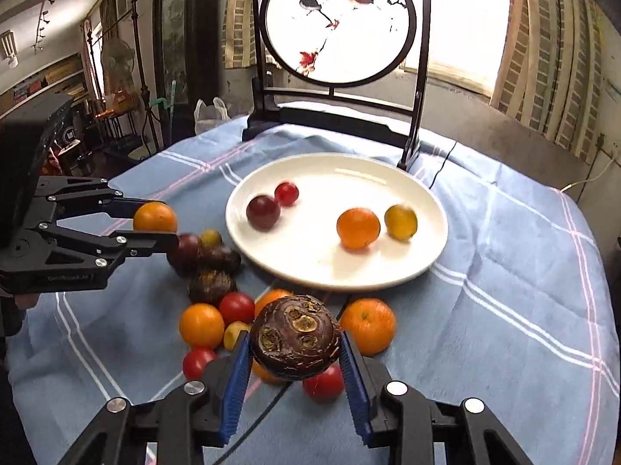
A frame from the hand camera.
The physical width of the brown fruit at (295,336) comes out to 4 cm.
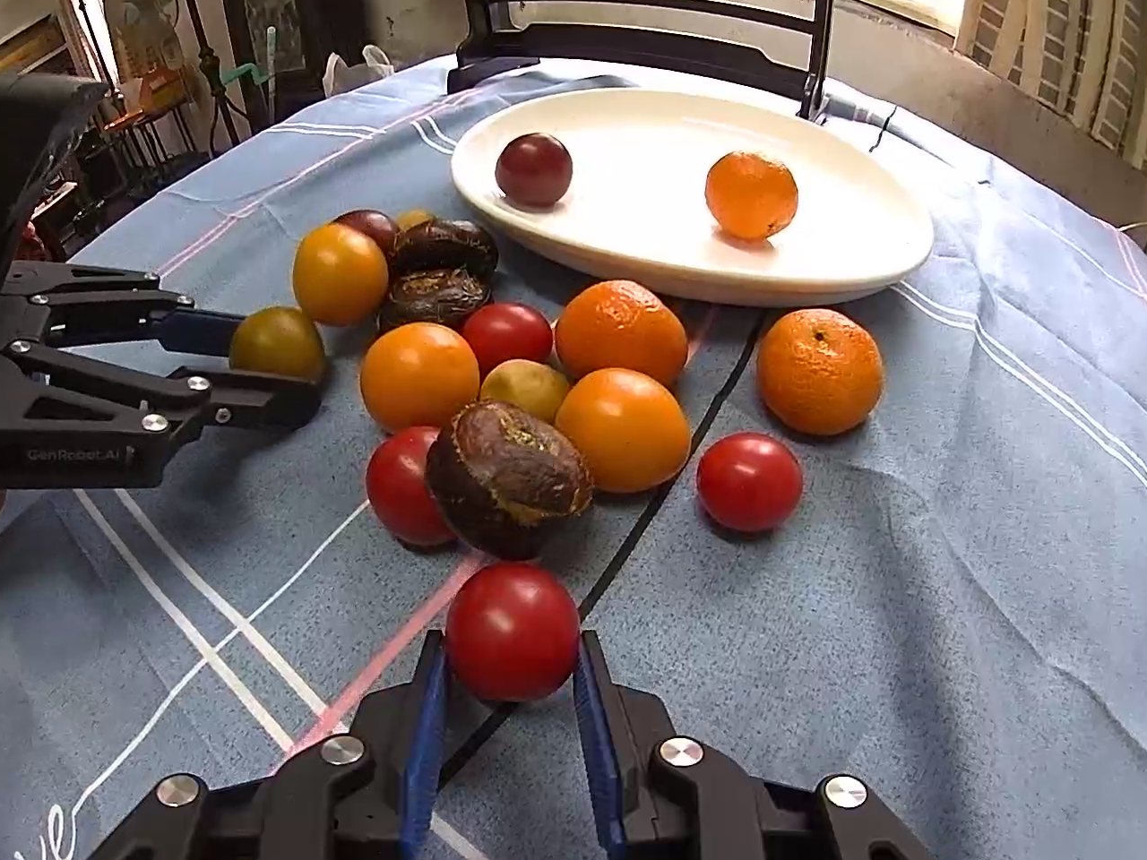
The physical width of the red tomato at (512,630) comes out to 3 cm.
